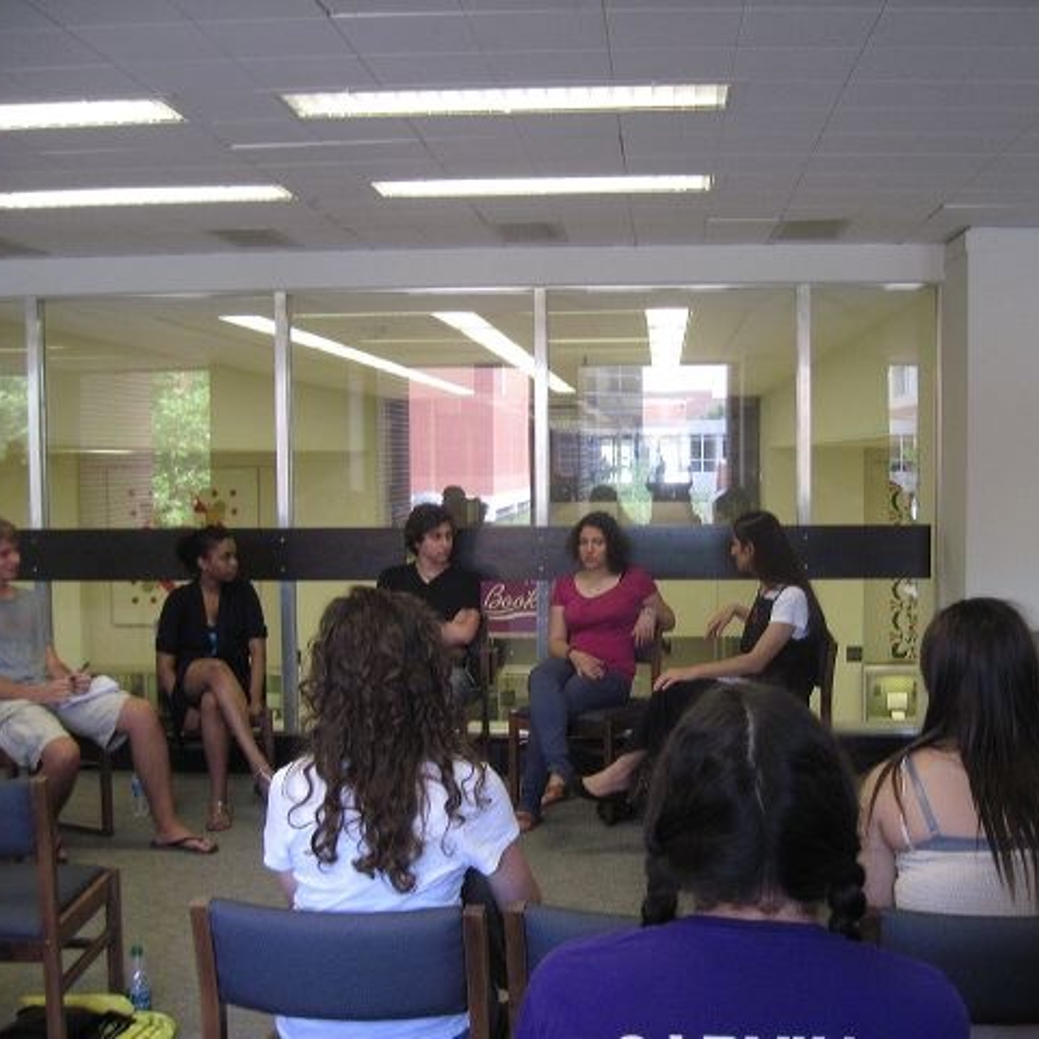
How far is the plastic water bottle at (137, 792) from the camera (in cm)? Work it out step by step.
Edges: (132, 773), (142, 816)
Physical size ≈ 20.2 cm
Size in pixels = √((142 − 132)² + (816 − 773)²) = 44 px
Focal length ≈ 1070 px
Distance = focal length × physical size ÷ size in pixels = 1070 × 20.2 ÷ 44 = 491.2 cm
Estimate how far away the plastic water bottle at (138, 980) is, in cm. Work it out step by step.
Edges: (137, 944), (140, 1009)
Physical size ≈ 18.4 cm
Size in pixels = √((140 − 137)² + (1009 − 944)²) = 65 px
Distance = focal length × physical size ÷ size in pixels = 1070 × 18.4 ÷ 65 = 302.9 cm
